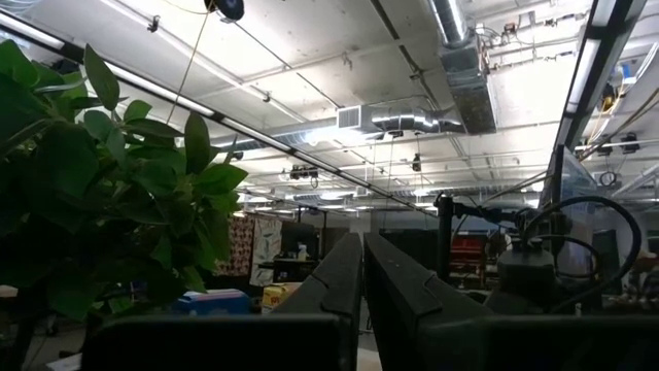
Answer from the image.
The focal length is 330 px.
Judge whether the spot at column 331, row 103 lies more than 8.8 m away from the camera. Write 1 for yes and 0 for no. Answer: 0
Need to know the nearer one: the spot at column 111, row 153 or the spot at column 643, row 82. Answer: the spot at column 111, row 153
If I'm looking through this camera, how far away is the spot at column 297, row 242 in meters? A rough figure will do. Answer: ~5.1 m
